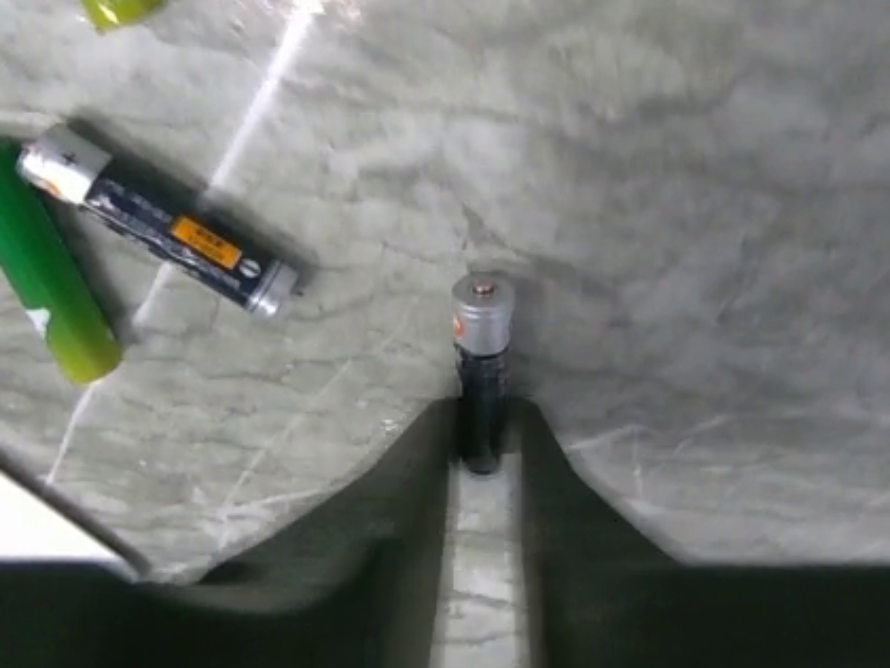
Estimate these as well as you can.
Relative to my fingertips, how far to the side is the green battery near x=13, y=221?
Left by 2.8 inches.
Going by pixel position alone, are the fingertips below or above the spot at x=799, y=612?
Above.
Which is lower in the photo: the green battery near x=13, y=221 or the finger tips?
The finger tips.
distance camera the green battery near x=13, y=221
5.0 inches.
